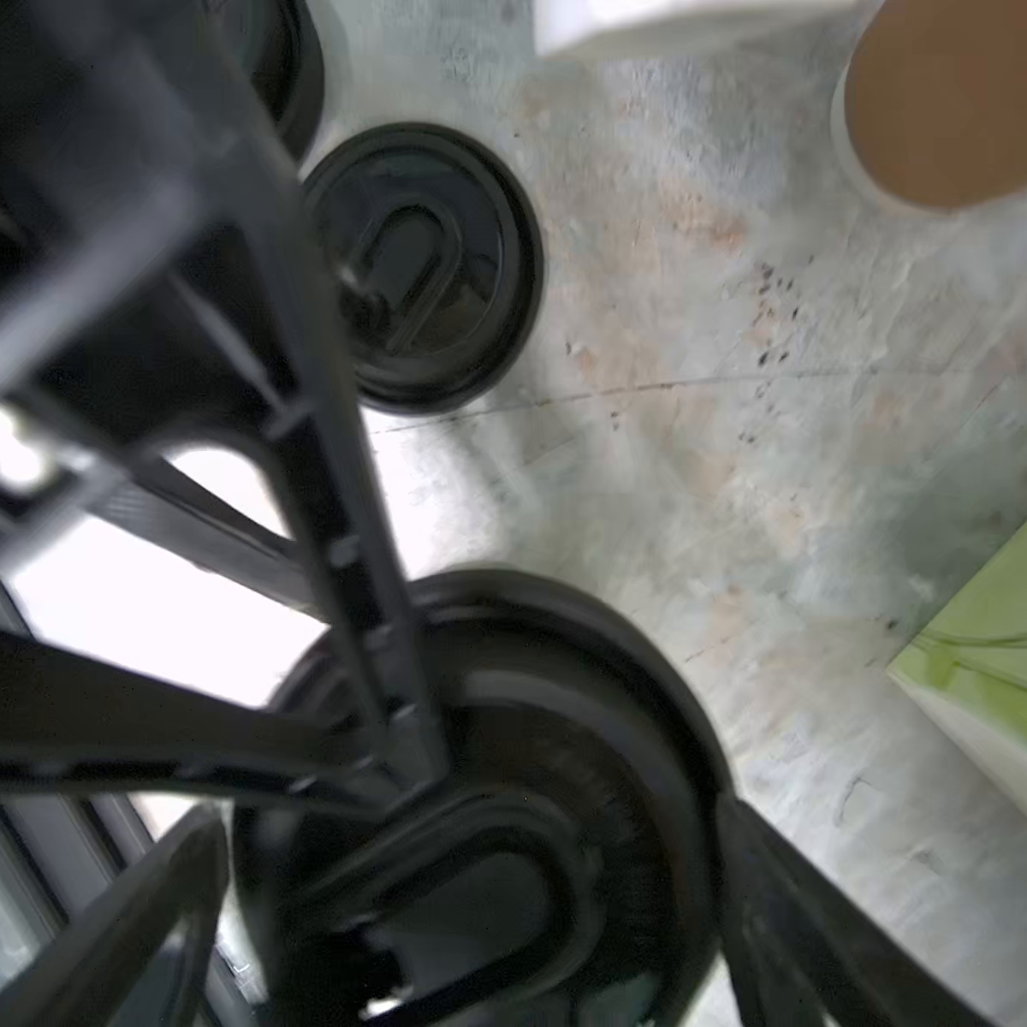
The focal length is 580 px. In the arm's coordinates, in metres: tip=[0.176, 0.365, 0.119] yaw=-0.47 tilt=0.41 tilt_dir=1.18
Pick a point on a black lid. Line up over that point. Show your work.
Black lid: at (419, 208)
Going straight down, the gripper lands at: (456, 835)
Gap right in the image ≈ -0.015 m
Gap up in the image ≈ 0.131 m
Image right, in the arm's axes = (cos(yaw), sin(yaw)) = (cos(-0.47), sin(-0.47)) = (0.892, -0.453)
Image up, in the arm's axes = (-sin(yaw), cos(yaw)) = (0.453, 0.892)
Move = gap right × image right + gap up × image up = -0.015 × (0.892, -0.453) + 0.131 × (0.453, 0.892) = (0.046, 0.124) m
Target = tip + move = (0.176, 0.365) + (0.046, 0.124) = (0.222, 0.489) m
Distance to move = √(0.046² + 0.124²) = 0.132 m
Already lined up (within 0.02 m)? 0.132 ≥ 0.02, so no
